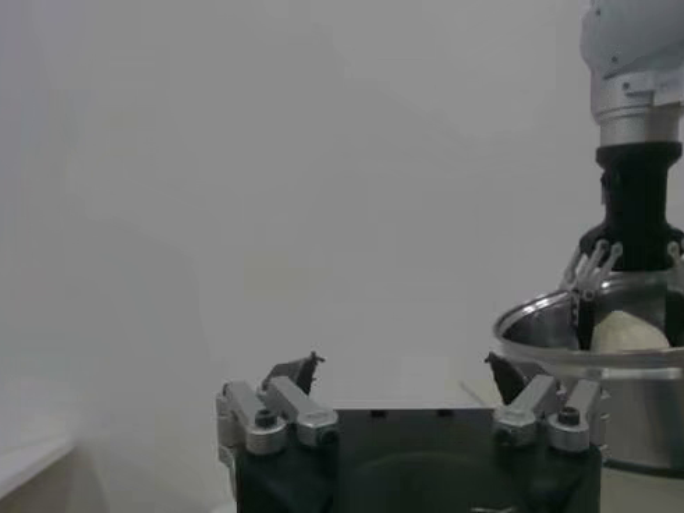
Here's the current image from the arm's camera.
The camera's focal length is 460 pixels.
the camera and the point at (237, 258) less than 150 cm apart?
yes
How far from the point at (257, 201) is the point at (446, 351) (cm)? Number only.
37.2
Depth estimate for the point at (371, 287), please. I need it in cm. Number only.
70.6
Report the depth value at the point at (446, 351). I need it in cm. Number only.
70.9
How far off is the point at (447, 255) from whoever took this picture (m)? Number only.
0.700
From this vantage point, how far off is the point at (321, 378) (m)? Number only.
0.718
